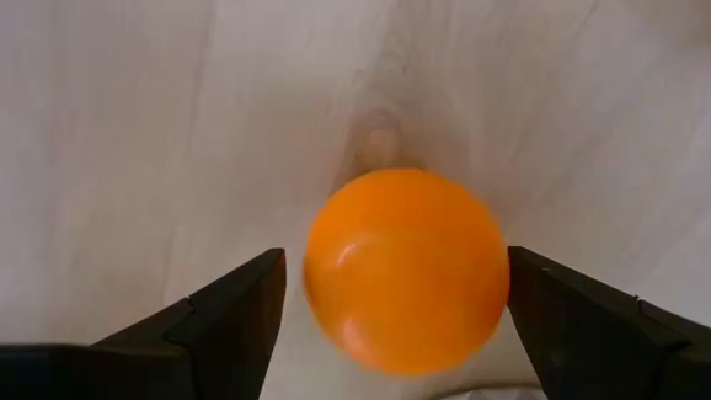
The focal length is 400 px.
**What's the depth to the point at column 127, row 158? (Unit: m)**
0.127 m

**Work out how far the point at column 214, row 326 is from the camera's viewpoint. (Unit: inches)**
2.5 in

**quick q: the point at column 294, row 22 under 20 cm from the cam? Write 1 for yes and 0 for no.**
1

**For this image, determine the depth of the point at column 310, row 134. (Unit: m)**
0.118 m

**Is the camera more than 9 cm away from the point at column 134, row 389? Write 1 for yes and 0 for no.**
0

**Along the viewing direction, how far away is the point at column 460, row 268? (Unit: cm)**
8.3 cm

